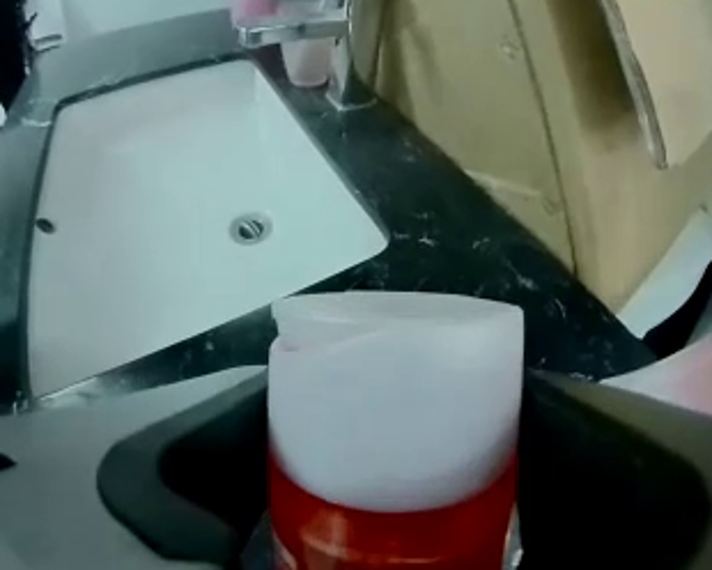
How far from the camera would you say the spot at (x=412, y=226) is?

28.9 cm

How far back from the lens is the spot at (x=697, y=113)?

13.6 cm

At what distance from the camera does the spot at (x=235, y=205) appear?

48.7 cm

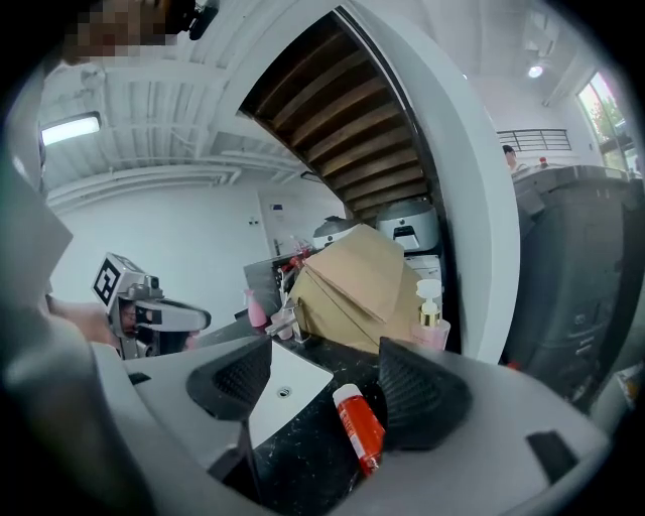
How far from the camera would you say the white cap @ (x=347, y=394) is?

24.2 cm

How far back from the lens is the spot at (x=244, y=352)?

6.4 cm

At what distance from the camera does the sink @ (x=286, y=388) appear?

47.1 cm

